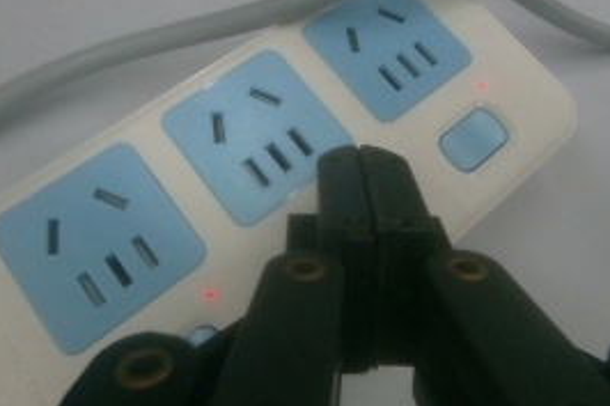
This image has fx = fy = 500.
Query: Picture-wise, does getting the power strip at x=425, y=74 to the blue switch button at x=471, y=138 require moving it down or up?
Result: down
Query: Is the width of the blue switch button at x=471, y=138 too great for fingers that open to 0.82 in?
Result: No
